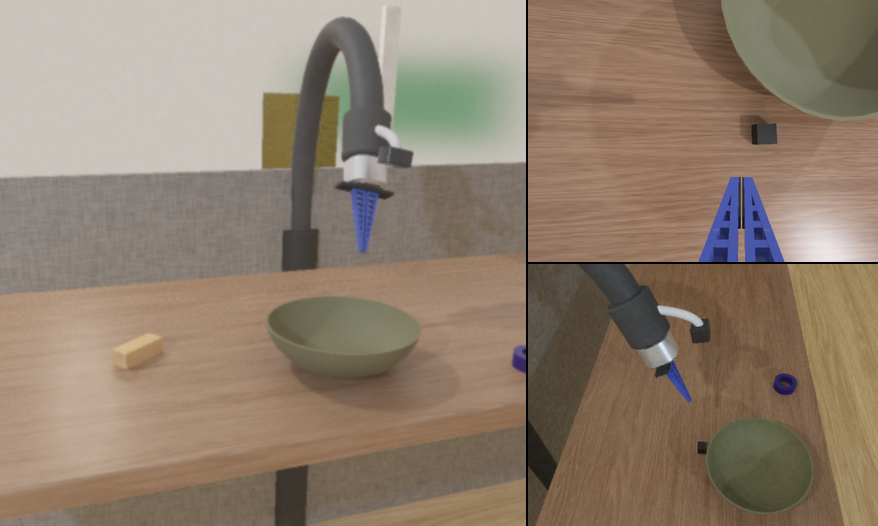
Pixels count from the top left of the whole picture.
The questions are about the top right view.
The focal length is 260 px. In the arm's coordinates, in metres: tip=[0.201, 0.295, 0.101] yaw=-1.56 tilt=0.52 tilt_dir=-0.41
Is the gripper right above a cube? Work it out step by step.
Cube: at (764, 134)
Going straight down, the gripper lands at: (714, 164)
Offset right in the picture ≈ 0.040 m
Offset up in the picture ≈ 0.027 m
Picture right, in the arm's axes = (cos(yaw), sin(yaw)) = (cos(-1.56), sin(-1.56)) = (0.011, -1.000)
Picture up, in the arm's axes = (-sin(yaw), cos(yaw)) = (1.000, 0.011)
Move = offset right × picture right + offset up × picture up = 0.040 × (0.011, -1.000) + 0.027 × (1.000, 0.011) = (0.027, -0.040) m
Goal = tip + move = (0.201, 0.295) + (0.027, -0.040) = (0.228, 0.255) m
Length of the move = √(0.027² + (-0.040)²) = 0.048 m
Lined up (within 0.02 m)? 0.048 ≥ 0.02, so no
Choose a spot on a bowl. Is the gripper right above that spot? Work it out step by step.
Bowl: at (827, 16)
Going straight down, the gripper lands at: (714, 164)
Offset right in the picture ≈ 0.115 m
Offset up in the picture ≈ 0.148 m
Picture right, in the arm's axes = (cos(yaw), sin(yaw)) = (cos(-1.56), sin(-1.56)) = (0.011, -1.000)
Picture up, in the arm's axes = (-sin(yaw), cos(yaw)) = (1.000, 0.011)
Move = offset right × picture right + offset up × picture up = 0.115 × (0.011, -1.000) + 0.148 × (1.000, 0.011) = (0.149, -0.113) m
Goal = tip + move = (0.201, 0.295) + (0.149, -0.113) = (0.350, 0.182) m
Length of the move = √(0.149² + (-0.113)²) = 0.187 m
Lined up (within 0.02 m)? 0.187 ≥ 0.02, so no
